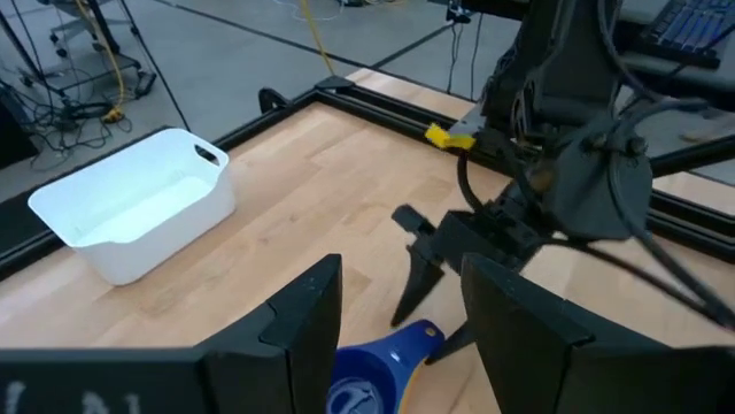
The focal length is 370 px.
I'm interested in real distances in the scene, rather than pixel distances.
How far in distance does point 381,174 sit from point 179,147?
29.5cm

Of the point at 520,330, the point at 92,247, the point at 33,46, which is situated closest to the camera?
the point at 520,330

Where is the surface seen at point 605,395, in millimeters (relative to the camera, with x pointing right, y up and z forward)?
(33, -26, 51)

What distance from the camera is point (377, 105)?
2.334 feet

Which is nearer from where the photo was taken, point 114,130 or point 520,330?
point 520,330

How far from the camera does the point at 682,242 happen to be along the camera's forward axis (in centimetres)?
48.0

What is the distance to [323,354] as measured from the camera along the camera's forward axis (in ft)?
0.265

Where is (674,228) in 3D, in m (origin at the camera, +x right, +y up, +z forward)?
(0.400, -0.023, 0.483)

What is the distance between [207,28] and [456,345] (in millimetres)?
3947

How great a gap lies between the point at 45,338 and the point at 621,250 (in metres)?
0.670

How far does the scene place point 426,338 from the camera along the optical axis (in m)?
0.336

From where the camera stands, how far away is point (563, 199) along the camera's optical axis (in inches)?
9.36

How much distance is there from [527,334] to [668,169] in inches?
19.76

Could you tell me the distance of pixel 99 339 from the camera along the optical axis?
377 millimetres

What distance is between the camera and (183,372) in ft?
0.115

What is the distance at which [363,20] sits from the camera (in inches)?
141.84

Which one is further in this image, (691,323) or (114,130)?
(114,130)
